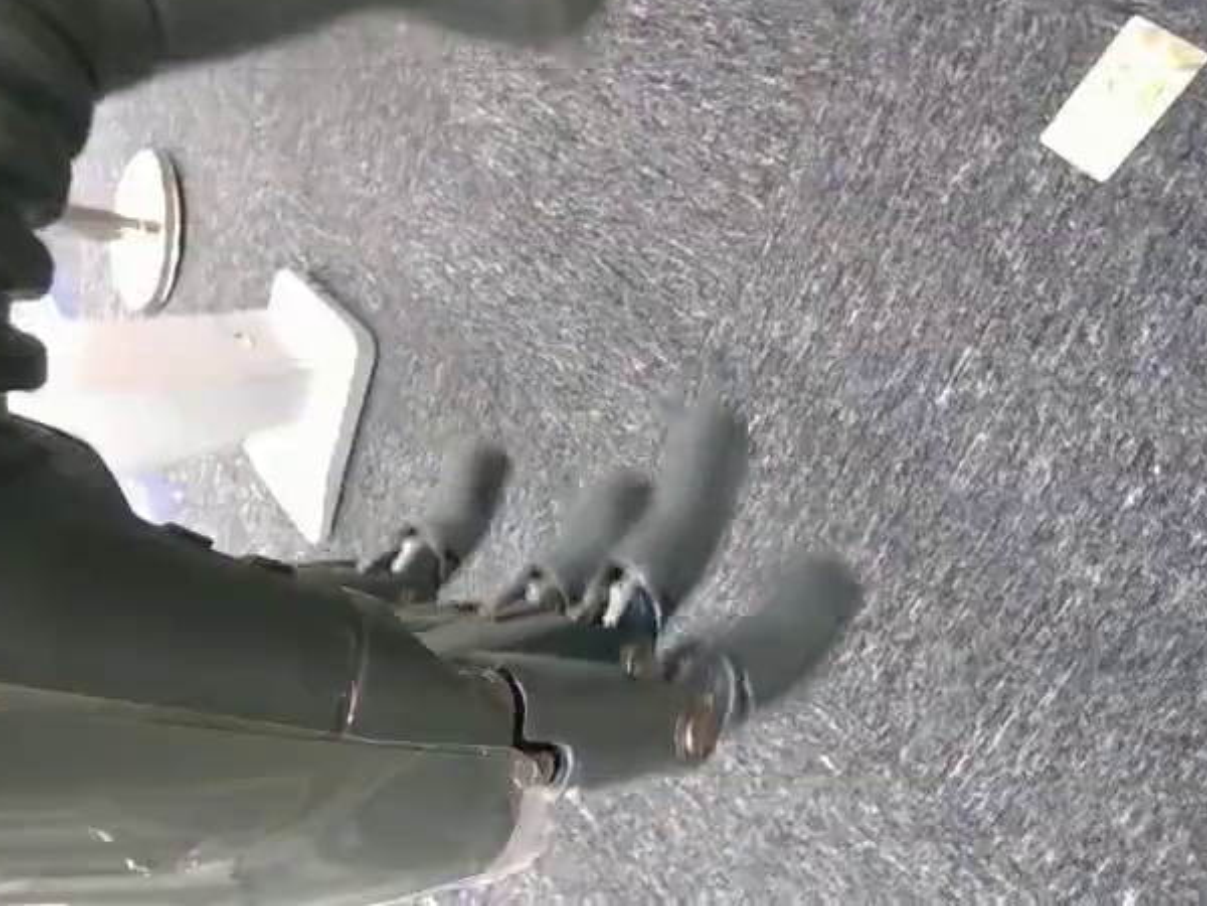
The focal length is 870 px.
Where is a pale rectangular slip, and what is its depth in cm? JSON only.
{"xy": [1123, 97], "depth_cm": 55.0}
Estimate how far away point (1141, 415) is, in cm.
54.9
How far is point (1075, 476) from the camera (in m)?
0.57
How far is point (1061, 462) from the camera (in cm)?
58.1
